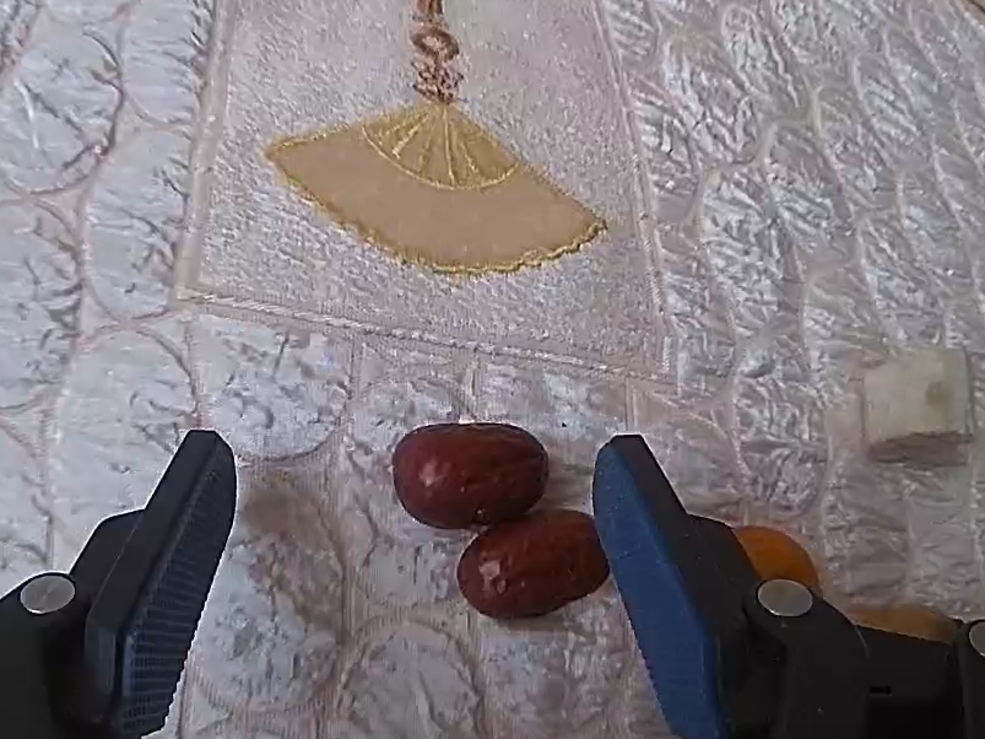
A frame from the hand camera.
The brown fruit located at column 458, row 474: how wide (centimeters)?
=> 1.8 centimeters or so.
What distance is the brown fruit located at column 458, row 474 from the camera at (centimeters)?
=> Somewhere near 12.6 centimeters.
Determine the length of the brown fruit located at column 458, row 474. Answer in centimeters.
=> Maybe 2.7 centimeters.
